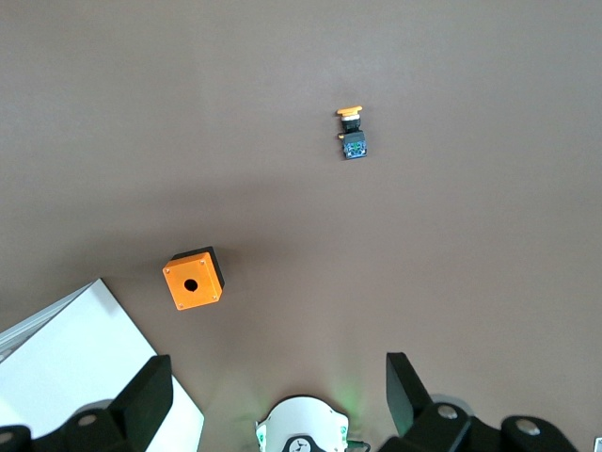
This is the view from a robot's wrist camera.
The camera is separated from the surface at [30, 243] by 62.4 centimeters.
Ranking the surface at [341, 416] and the surface at [497, 114] by depth, the farther comes out as the surface at [341, 416].
The depth of the surface at [93, 405] is 49.1 centimeters.
The surface at [25, 412] has a depth from the camera of 40.3 centimeters.
Looking through the camera, the surface at [87, 134] is about 57.6 centimeters away.
In camera coordinates, the surface at [396, 305] has a depth of 67.5 centimeters.
